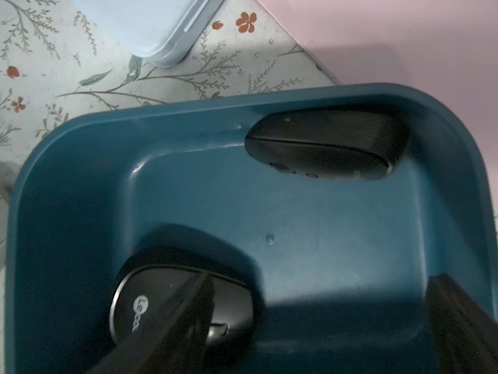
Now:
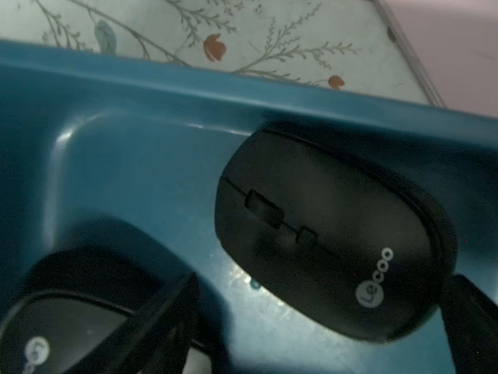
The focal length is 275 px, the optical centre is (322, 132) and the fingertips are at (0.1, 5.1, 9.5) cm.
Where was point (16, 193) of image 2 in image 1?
[108, 218]
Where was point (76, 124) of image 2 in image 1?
[138, 167]
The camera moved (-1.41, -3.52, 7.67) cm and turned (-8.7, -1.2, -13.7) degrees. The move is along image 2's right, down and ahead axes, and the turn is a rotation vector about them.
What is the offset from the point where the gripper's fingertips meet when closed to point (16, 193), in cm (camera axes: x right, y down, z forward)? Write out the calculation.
In image 1: (108, 218)
Lens distortion: small
Without the rotation = (108, 218) rotated by (8.7, 1.2, 13.7) degrees = (113, 124)
Parallax in x = 113 − 16 = 97 px
Pixels from centre = 113 − 322 = -209 px
Depth = (focal length × move right − pixels from centre × move ahead) / parallax = (275 × (-1.41) − (-209) × 7.67) / 97 = (-387.75 − (-1603.03)) / 97 = 1215.28 / 97 = 12.5 cm
Right of the camera ≈ -14.0 cm
Down from the camera ≈ 2.6 cm
From the fingertips = (right, down, depth) − fingertips = (-14.0, 2.6, 12.5) − (0.1, 5.1, 9.5) = (-14.1, -2.5, 3.0) cm
Between the fingers? no
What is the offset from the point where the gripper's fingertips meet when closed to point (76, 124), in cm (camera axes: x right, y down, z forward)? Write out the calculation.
In image 1: (138, 167)
Lens distortion: small
Without the rotation = (138, 167) rotated by (8.7, 1.2, 13.7) degrees = (147, 82)
Parallax in x = 147 − 76 = 71 px
Pixels from centre = 147 − 322 = -175 px
Depth = (focal length × move right − pixels from centre × move ahead) / parallax = (275 × (-1.41) − (-175) × 7.67) / 71 = (-387.75 − (-1342.25)) / 71 = 954.5 / 71 = 13.4 cm
Right of the camera = (x − centre x) × depth / focal length = (76 − 322) × 13.4 / 275 = -12.0 cm
Down from the camera = (y − centre y) × depth / focal length = (124 − 132) × 13.4 / 275 = -0.4 cm
From the fingertips = (right, down, depth) − fingertips = (-12.0, -0.4, 13.4) − (0.1, 5.1, 9.5) = (-12.1, -5.5, 3.9) cm
Between the fingers? no
